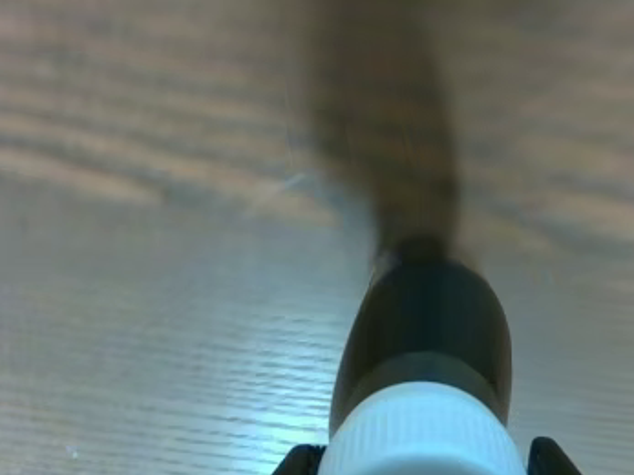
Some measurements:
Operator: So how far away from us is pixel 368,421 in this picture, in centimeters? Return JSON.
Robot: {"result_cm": 8}
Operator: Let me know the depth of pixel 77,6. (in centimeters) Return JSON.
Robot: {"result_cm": 21}
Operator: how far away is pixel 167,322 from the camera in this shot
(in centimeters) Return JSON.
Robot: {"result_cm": 21}
